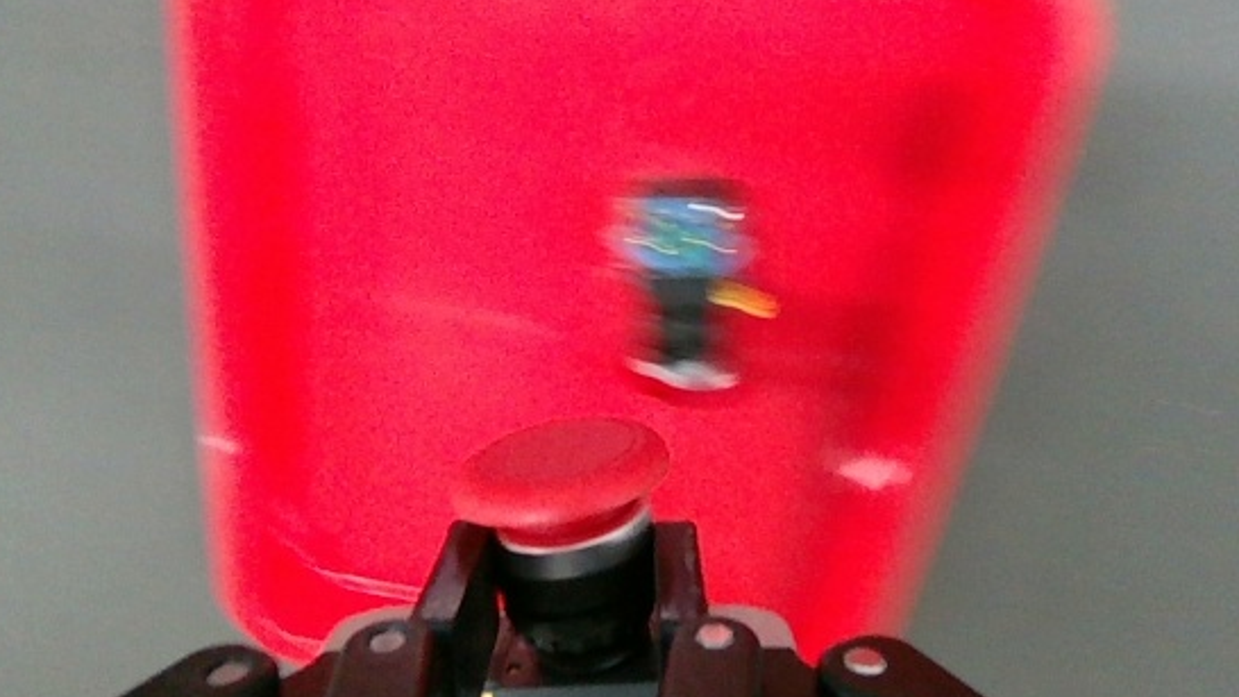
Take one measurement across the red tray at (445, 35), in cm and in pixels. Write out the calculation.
Real size ≈ 29.7 cm
Edge pixels: (186, 214), (1005, 338)
Apparent size = √((1005 − 186)² + (338 − 214)²) = 828 px
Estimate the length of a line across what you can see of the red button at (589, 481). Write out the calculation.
Real size ≈ 3.5 cm
Edge pixels: (454, 491), (662, 477)
Apparent size = √((662 − 454)² + (491 − 477)²) = 208 px
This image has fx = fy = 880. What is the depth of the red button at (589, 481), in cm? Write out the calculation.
Depth = focal length × real size ÷ apparent size = 880 × 3.5 ÷ 208 = 14.8 cm
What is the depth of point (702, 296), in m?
0.29
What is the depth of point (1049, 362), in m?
0.31
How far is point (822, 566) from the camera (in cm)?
35.8
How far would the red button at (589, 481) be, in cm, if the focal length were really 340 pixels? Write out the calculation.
Depth = focal length × real size ÷ apparent size = 340 × 3.5 ÷ 208 = 5.7 cm
